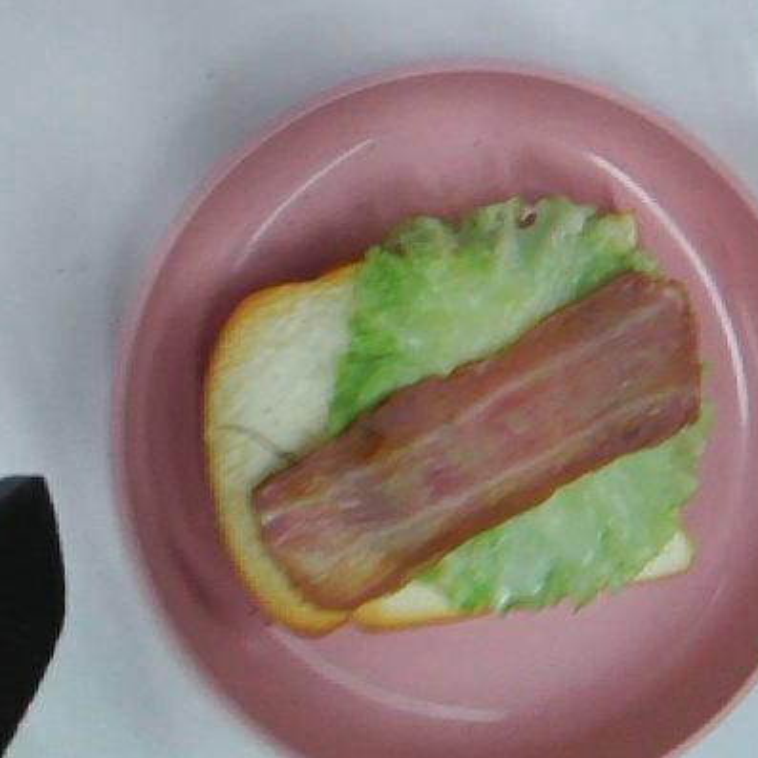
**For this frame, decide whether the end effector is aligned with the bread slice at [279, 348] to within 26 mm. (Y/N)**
N

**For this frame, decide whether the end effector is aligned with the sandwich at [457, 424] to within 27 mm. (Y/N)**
N

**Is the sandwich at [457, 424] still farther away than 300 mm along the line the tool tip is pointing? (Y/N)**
N

